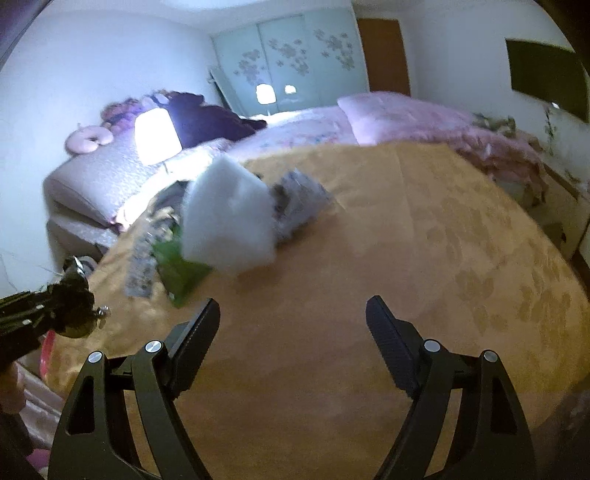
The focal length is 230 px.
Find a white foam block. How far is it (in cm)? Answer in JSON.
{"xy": [228, 209], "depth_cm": 14.9}
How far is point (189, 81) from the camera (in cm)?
201.4
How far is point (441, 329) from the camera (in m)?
0.116
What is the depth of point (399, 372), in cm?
6.7
